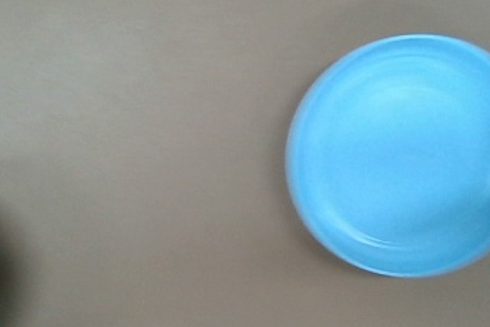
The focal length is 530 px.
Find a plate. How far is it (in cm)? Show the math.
Location: (413, 152)
Edges: (414, 34), (414, 276)
Span in the image = 276 - 34 = 242 px
Real span ≈ 19.9 cm
Distance = focal length * real span / span in the image = 530 * 19.9 / 242 = 43.6 cm
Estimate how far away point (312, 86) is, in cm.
44.5
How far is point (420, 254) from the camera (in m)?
0.449
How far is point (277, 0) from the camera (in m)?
0.436
